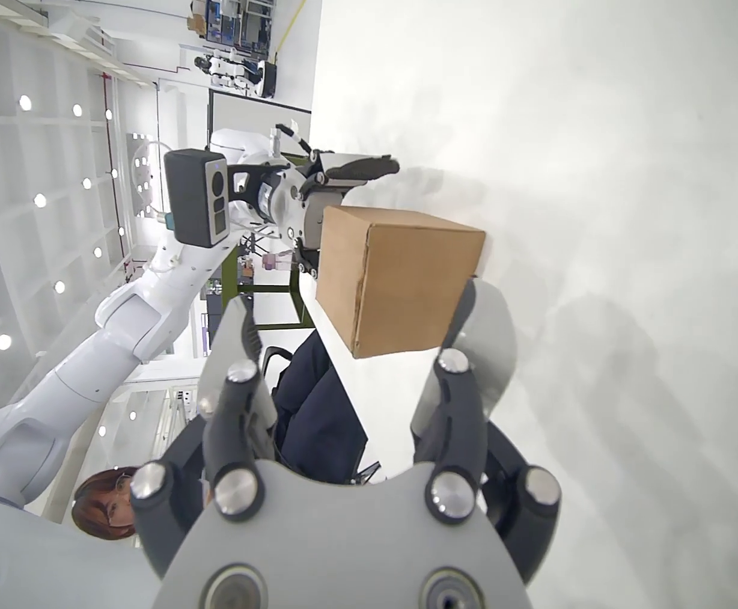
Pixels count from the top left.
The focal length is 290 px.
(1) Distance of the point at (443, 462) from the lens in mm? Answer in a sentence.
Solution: Measured from the camera, the point at (443, 462) is 64 mm away.
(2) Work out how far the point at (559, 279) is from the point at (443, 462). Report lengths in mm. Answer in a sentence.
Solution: Measured point to point, the point at (559, 279) and the point at (443, 462) are 116 mm apart.
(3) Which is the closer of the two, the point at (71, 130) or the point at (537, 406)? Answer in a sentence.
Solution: Of the two, the point at (71, 130) and the point at (537, 406), the one nearest the camera is the point at (537, 406).
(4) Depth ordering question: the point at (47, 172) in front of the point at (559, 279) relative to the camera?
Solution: No
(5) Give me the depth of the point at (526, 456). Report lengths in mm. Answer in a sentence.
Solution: Measured from the camera, the point at (526, 456) is 160 mm away.
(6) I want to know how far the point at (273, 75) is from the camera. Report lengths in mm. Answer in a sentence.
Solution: From the lens, the point at (273, 75) is about 3334 mm away.
